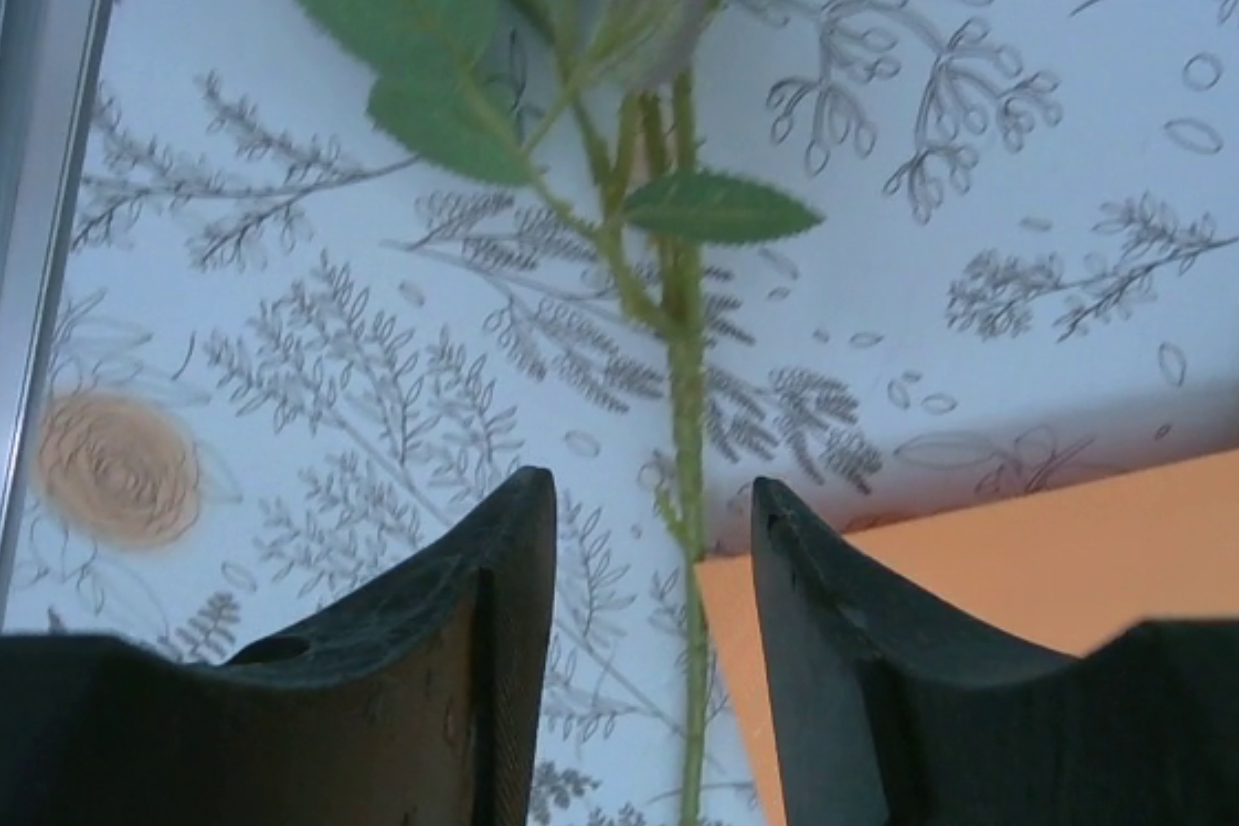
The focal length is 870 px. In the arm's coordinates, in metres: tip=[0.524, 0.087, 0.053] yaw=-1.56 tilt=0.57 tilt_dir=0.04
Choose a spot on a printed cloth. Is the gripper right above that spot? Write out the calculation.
Printed cloth: pixel (1005, 292)
Going straight down, the gripper lands at: (655, 419)
Error right in the image ≈ 0.069 m
Error up in the image ≈ 0.027 m
Image right, in the arm's axes = (cos(yaw), sin(yaw)) = (cos(-1.56), sin(-1.56)) = (0.011, -1.000)
Image up, in the arm's axes = (-sin(yaw), cos(yaw)) = (1.000, 0.011)
Move = error right * image right + error up * image up = 0.069 * (0.011, -1.000) + 0.027 * (1.000, 0.011) = (0.028, -0.069) m
New position = tip + move = (0.524, 0.087) + (0.028, -0.069) = (0.552, 0.018) m
Length of the move = sqrt(0.028^2 + (-0.069)^2) = 0.074 m
Lined up (within 0.02 m)? 0.074 >= 0.02, so no
